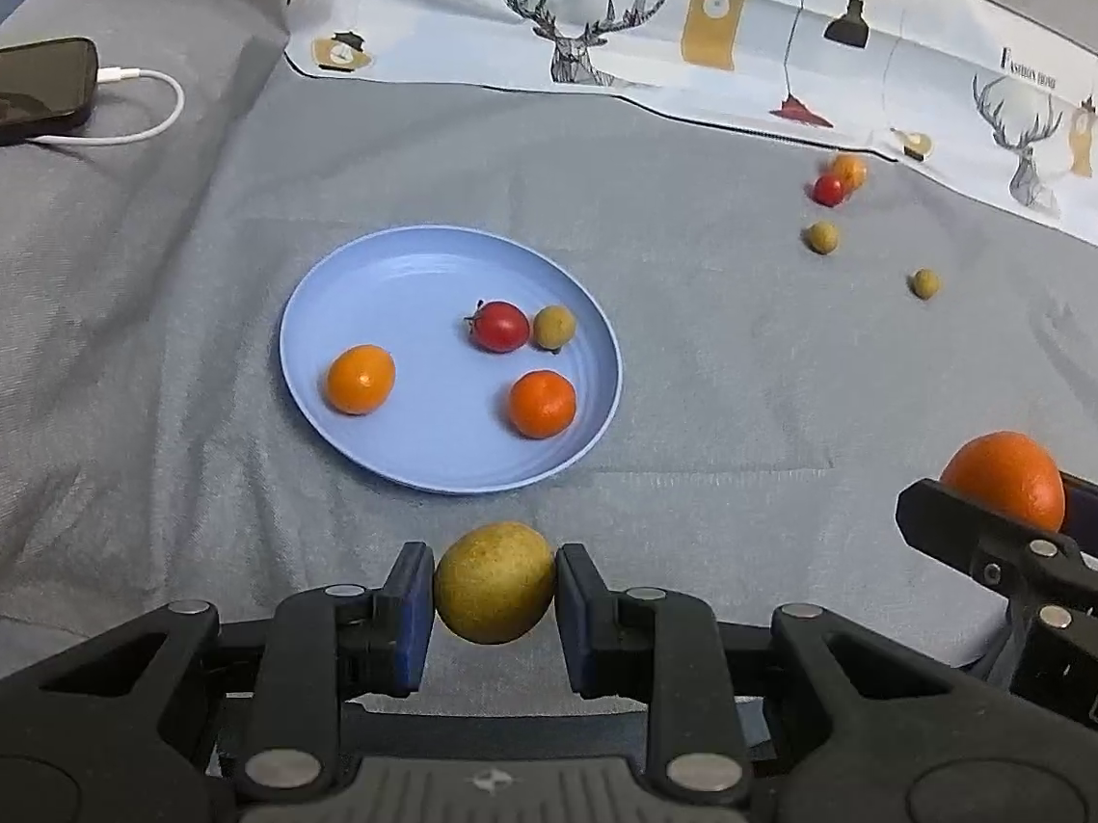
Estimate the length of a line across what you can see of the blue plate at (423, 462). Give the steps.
Actual span: about 19.2 cm
Edges: (287, 303), (612, 418)
Span in pixels = sqrt((612 - 287)^2 + (418 - 303)^2) = 345 px
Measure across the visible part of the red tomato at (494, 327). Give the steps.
Actual span: about 3.4 cm
Edges: (470, 327), (530, 327)
Span in pixels = 530 - 470 = 60 px
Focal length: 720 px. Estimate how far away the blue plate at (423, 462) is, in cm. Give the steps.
Distance = focal length * actual span / span in pixels = 720 * 19.2 / 345 = 40.1 cm
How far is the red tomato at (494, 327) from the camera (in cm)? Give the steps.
Distance = focal length * actual span / span in pixels = 720 * 3.4 / 60 = 40.8 cm
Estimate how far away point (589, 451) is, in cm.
39.5
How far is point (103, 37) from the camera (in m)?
0.325
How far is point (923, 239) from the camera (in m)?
0.595
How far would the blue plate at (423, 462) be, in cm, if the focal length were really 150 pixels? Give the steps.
Distance = focal length * actual span / span in pixels = 150 * 19.2 / 345 = 8.3 cm
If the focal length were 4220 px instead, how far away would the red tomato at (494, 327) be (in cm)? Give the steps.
Distance = focal length * actual span / span in pixels = 4220 * 3.4 / 60 = 239.1 cm
